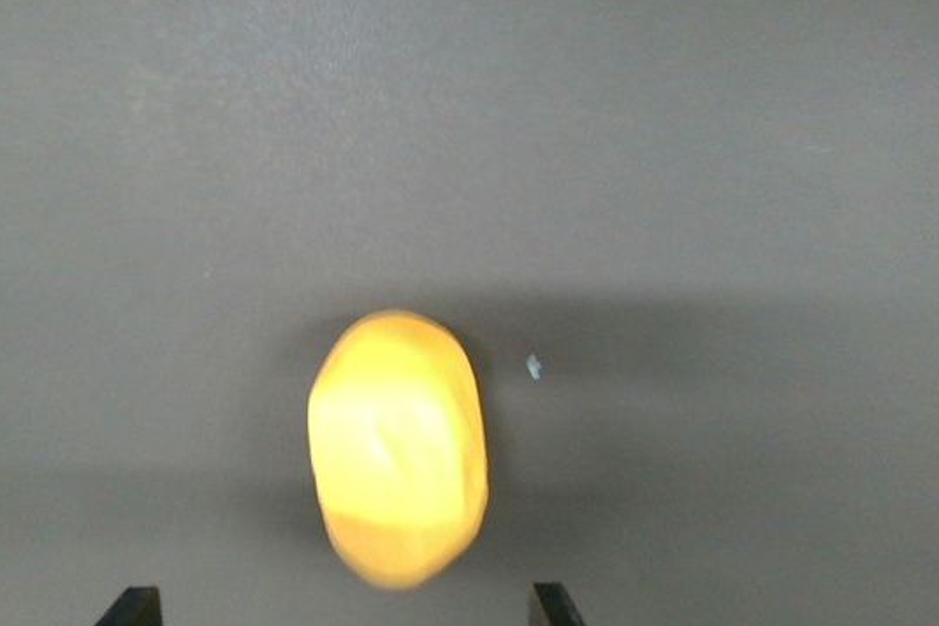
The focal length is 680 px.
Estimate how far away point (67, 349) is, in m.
0.27
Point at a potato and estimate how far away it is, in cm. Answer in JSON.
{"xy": [398, 447], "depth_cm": 21.3}
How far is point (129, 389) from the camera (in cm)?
26.9
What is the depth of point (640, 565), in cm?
27.8
